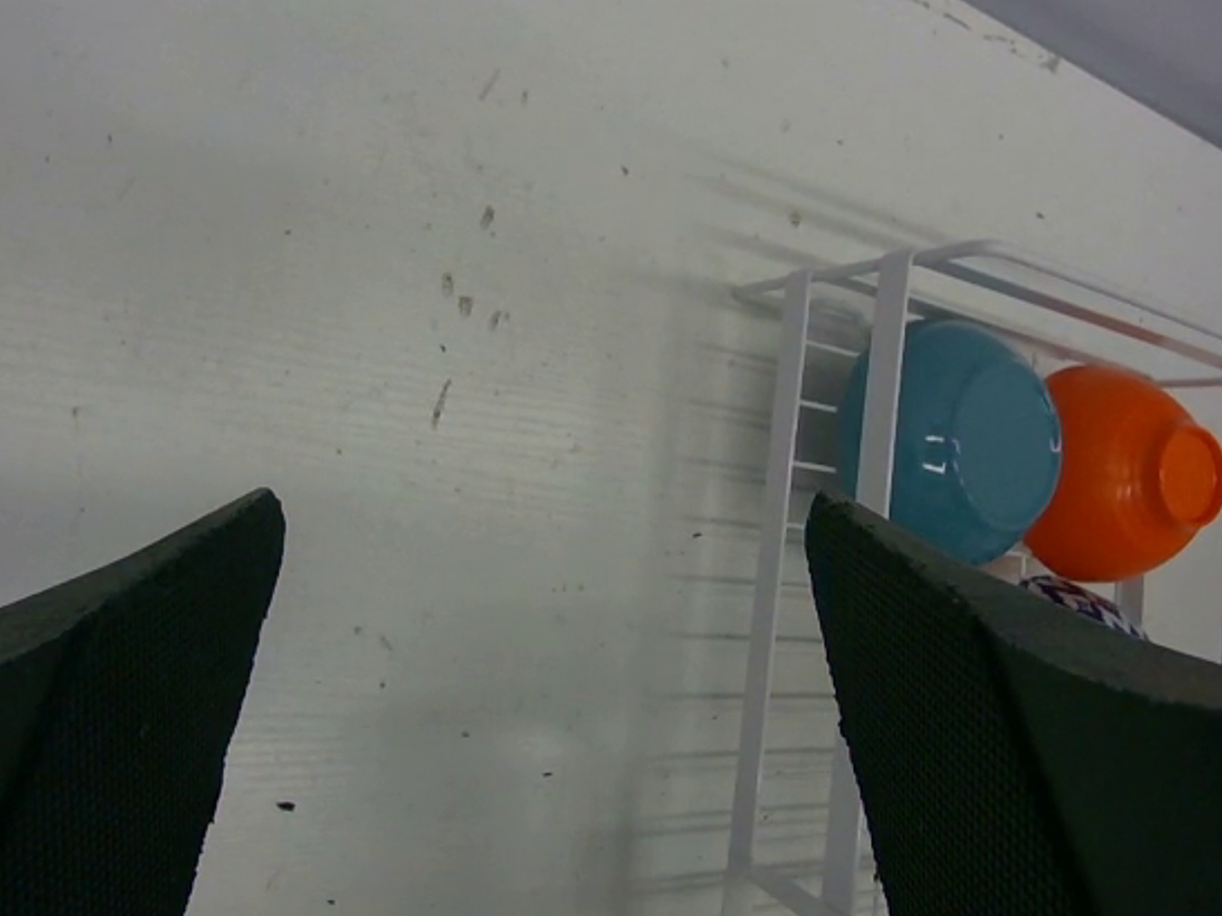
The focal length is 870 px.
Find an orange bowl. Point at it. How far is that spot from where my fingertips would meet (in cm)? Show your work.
Where the fingertips would meet: at (533, 548), depth ≈ 14.8 cm
Orange bowl: at (1144, 474), depth ≈ 39.7 cm
Forward = object depth − fingertip depth = 39.7 − 14.8 = 24.9 cm
Right of the fingertips ≈ 26.8 cm
Down from the fingertips ≈ 0.8 cm
Straight-line distance = √(forward² + right² + down²) = √(24.9² + 26.8² + 0.8²) = 36.6 cm
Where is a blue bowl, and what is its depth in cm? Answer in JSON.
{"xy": [977, 425], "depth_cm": 35.7}
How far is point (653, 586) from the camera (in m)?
0.389
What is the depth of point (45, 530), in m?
0.282
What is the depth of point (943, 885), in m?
0.096
